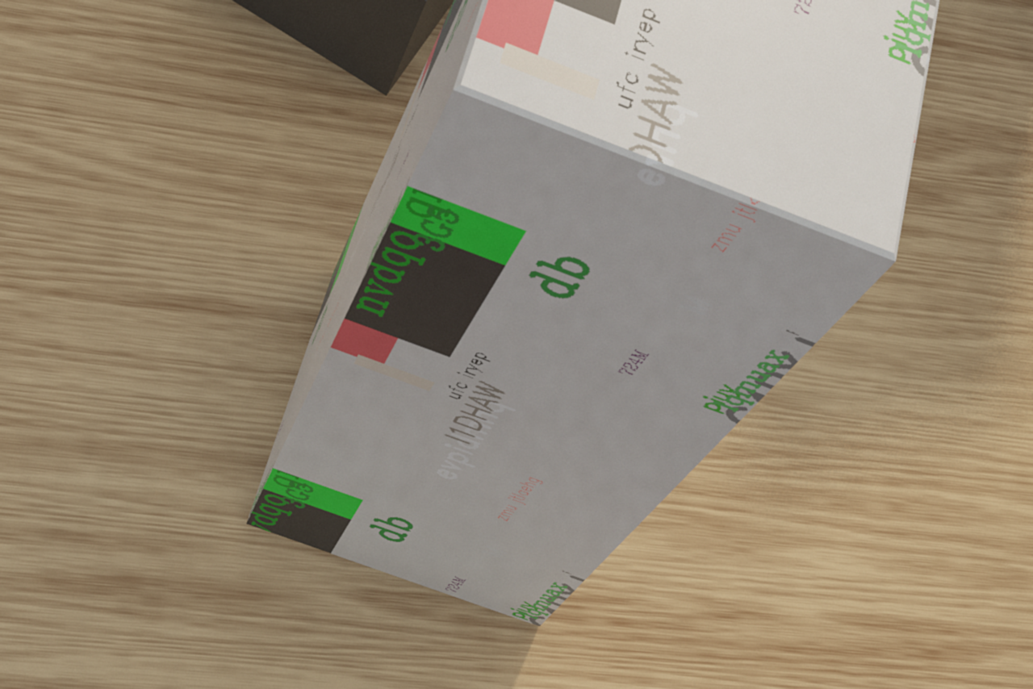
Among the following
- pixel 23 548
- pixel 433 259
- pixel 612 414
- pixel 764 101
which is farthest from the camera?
pixel 23 548

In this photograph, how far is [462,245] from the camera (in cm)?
32.5

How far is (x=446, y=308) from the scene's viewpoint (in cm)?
34.4

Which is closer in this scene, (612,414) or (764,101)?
(764,101)

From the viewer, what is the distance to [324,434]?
0.399 metres

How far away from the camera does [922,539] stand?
19.76 inches

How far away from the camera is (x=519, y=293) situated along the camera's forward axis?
33.4 centimetres

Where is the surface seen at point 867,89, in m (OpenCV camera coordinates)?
(0.057, -0.041, 0.312)

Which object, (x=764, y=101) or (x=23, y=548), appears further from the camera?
(x=23, y=548)

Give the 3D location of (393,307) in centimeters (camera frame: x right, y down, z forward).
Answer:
(-2.2, -0.7, 34.8)

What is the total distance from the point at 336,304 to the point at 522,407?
0.182 ft

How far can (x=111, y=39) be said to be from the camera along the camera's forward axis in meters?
0.496

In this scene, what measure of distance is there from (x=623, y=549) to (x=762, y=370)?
0.147m

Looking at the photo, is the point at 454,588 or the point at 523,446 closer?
the point at 523,446

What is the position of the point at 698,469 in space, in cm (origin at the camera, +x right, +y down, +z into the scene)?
(4.6, 3.2, 49.1)

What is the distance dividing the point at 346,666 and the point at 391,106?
15.5 centimetres

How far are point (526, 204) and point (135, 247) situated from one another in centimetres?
18.8

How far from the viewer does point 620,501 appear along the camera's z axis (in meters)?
0.393

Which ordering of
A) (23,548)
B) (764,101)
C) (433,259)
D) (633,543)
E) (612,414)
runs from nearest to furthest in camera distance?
(764,101), (433,259), (612,414), (23,548), (633,543)

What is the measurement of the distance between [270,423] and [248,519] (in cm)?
2.7

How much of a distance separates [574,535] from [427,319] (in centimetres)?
8.2

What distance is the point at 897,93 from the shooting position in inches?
12.36

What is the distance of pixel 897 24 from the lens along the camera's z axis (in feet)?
1.052
